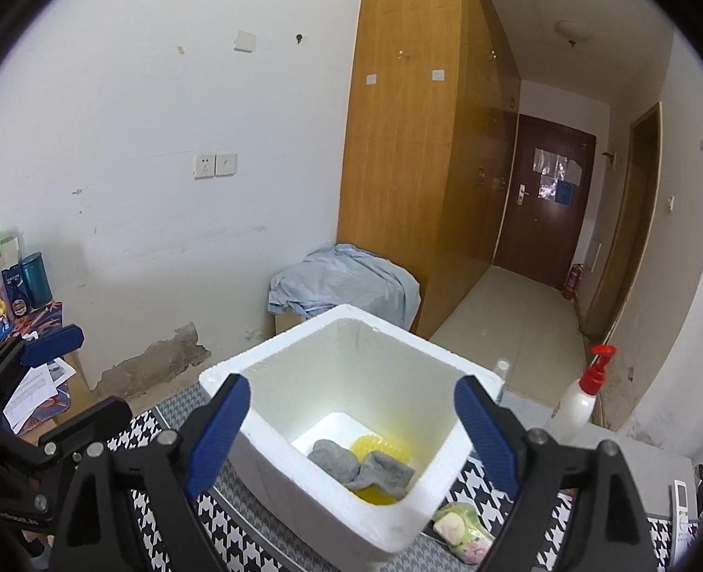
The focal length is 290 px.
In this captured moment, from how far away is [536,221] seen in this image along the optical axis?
2.97 m

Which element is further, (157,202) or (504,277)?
(504,277)

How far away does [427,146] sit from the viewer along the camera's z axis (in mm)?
1186

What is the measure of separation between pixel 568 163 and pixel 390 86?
2.79m

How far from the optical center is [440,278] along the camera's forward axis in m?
1.58

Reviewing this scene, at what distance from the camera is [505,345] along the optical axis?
1842mm

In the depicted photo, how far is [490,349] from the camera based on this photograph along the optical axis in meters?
1.80

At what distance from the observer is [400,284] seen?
1334mm

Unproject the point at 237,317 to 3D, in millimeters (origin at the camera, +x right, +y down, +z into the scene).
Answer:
(-529, 144, 1254)

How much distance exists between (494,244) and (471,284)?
1.07 metres

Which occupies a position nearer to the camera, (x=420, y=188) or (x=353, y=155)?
(x=420, y=188)

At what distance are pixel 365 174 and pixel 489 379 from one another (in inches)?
54.47

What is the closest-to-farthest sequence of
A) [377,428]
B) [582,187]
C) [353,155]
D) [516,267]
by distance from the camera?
[377,428] → [353,155] → [582,187] → [516,267]

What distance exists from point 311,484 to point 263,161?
1.20 meters

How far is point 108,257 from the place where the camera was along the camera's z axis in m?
0.69

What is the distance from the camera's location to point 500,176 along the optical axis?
94.55 inches

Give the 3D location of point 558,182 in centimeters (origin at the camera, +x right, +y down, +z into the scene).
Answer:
(249.4, -128.1, 264.8)

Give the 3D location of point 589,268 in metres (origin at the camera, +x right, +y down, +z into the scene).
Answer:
(2.633, -0.228, 2.363)

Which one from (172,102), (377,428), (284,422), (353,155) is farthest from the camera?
(353,155)

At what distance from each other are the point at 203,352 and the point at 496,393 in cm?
124.1

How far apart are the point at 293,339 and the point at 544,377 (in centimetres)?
192.6

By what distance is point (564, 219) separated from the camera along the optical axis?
107.54 inches

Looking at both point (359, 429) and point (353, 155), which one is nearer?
point (359, 429)
